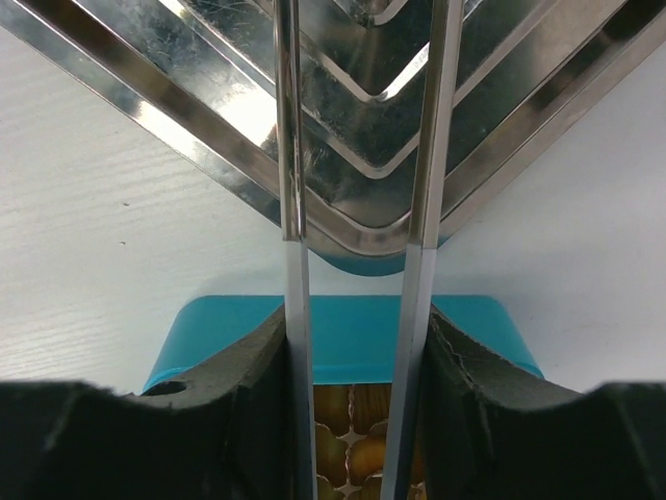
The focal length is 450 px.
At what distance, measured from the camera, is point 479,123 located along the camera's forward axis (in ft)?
0.637

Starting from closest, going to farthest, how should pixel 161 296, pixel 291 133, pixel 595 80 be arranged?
pixel 291 133, pixel 595 80, pixel 161 296

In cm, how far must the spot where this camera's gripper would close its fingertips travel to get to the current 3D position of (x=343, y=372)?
5.4

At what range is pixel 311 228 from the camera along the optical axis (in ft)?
0.686

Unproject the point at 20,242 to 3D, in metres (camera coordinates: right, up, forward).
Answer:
(-0.146, 0.004, 0.220)

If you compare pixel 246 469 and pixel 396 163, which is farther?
pixel 396 163

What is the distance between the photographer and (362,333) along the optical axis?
210 millimetres

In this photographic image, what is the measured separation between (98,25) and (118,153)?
50 mm

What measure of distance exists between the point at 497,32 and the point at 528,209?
84 mm

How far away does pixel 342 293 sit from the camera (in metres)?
0.238

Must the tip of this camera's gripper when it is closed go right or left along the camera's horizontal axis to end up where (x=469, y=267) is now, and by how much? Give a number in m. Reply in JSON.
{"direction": "right", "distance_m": 0.064}

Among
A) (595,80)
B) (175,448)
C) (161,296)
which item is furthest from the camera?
(161,296)

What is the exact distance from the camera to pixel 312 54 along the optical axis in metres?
0.181

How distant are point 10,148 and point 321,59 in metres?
0.136

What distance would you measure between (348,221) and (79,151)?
0.120 meters

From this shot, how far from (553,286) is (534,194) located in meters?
0.059

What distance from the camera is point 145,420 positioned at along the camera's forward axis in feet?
0.144

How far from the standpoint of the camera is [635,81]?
0.609 ft

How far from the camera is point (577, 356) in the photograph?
26.5 cm

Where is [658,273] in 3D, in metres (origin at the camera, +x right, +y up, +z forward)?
(0.180, -0.013, 0.235)

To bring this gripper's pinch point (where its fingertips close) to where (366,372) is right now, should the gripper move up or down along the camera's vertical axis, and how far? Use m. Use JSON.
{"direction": "down", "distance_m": 0.035}

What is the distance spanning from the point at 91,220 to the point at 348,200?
0.120m

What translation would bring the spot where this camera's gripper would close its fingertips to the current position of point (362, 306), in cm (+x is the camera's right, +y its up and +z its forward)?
(0.7, -1.2, 8.1)

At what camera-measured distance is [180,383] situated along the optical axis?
7.7 cm

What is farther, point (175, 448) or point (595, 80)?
point (595, 80)

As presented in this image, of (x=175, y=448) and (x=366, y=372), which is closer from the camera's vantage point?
(x=175, y=448)

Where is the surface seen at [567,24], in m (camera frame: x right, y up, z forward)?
(0.095, 0.091, 0.175)
